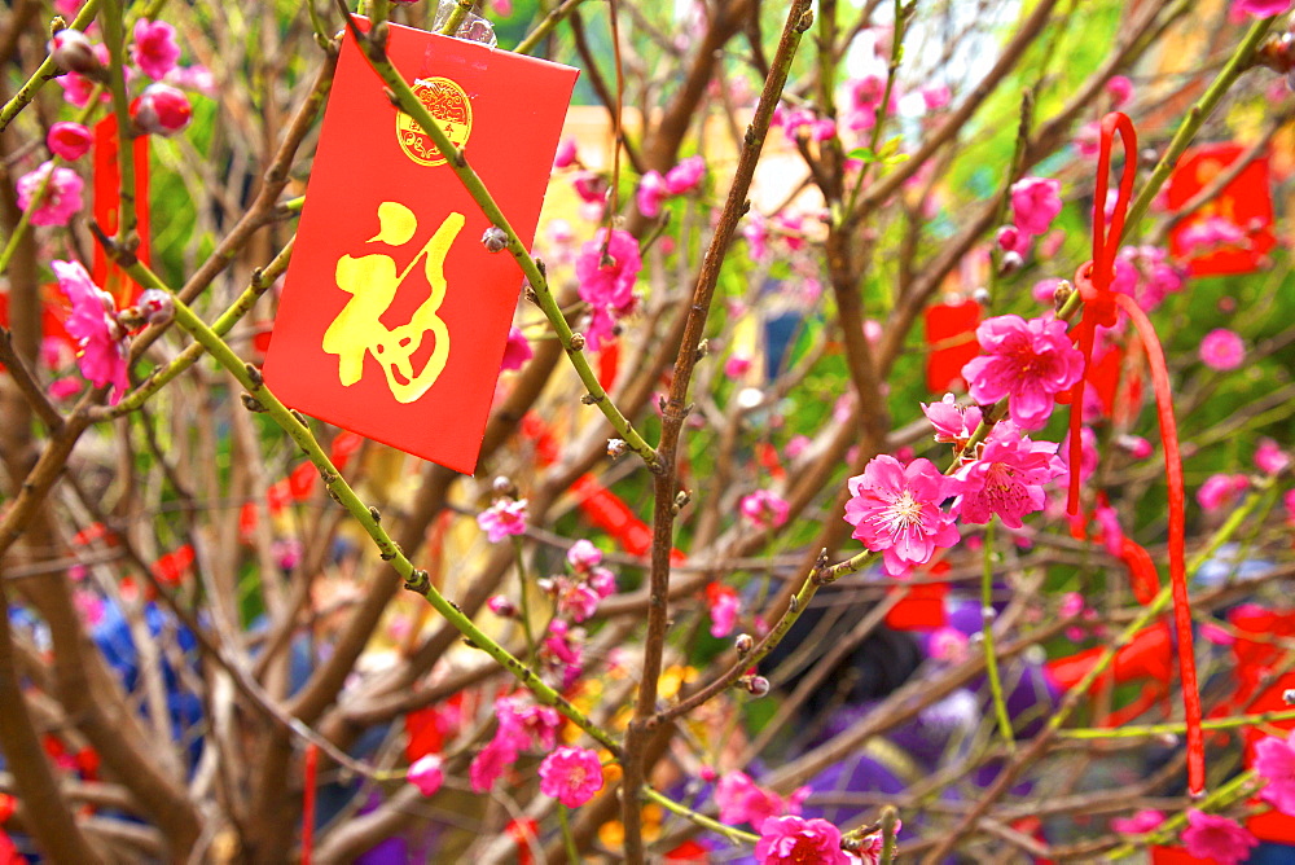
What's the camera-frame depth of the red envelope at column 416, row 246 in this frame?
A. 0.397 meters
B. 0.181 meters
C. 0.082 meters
A
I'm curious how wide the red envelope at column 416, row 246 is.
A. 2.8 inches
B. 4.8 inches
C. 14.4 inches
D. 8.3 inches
A
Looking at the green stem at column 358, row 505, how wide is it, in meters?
0.005 meters.
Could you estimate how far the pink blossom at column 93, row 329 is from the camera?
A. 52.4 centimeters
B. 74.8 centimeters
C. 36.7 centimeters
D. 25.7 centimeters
C
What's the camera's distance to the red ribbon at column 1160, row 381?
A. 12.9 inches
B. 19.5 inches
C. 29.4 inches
A
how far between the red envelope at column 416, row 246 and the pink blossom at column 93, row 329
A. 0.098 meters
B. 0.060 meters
A
